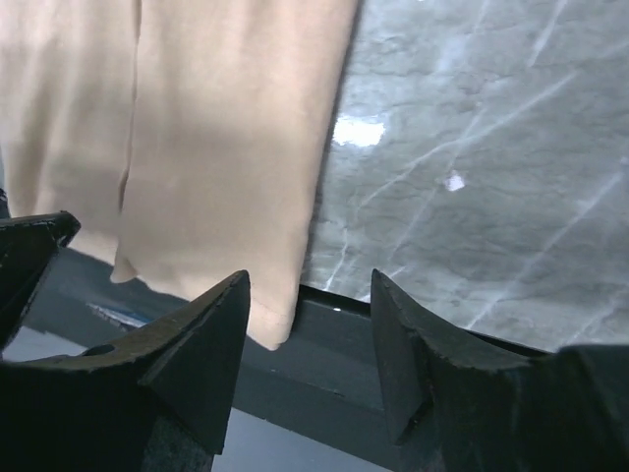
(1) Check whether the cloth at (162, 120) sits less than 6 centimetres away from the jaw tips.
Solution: No
